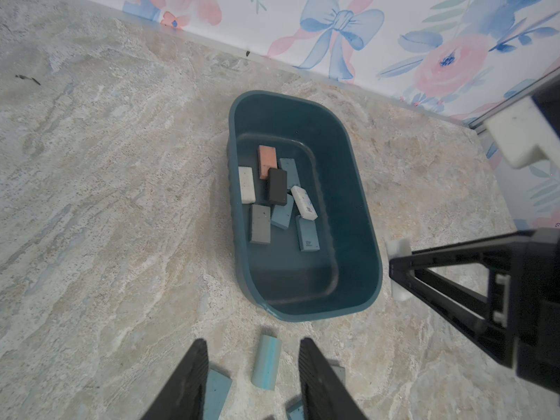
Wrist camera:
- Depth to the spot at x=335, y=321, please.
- About 30.0 cm.
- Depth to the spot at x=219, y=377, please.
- About 21.4 cm.
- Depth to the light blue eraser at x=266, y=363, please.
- About 23.4 cm.
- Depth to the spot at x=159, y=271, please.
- About 22.8 cm.
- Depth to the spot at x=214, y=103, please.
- About 32.9 cm.
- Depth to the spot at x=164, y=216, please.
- About 24.8 cm.
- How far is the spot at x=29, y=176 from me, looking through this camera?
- I'd estimate 20.4 cm.
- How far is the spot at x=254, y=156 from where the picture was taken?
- Roughly 32.4 cm.
